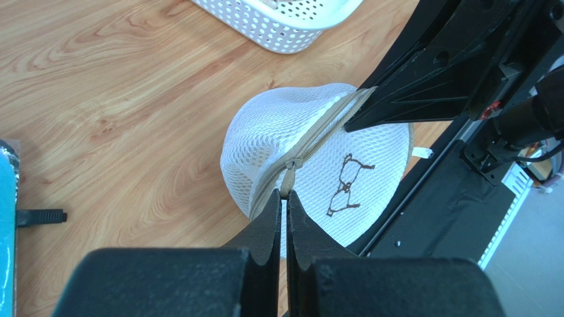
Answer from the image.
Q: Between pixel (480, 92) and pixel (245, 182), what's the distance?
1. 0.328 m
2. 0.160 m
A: 2
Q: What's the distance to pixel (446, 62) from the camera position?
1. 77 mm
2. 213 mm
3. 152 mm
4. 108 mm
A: 3
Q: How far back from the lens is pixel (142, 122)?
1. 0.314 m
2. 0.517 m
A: 1
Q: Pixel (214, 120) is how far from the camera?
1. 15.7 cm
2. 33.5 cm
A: 2
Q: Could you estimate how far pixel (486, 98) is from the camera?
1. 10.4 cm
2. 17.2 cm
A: 2
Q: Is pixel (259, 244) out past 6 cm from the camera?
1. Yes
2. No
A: 1
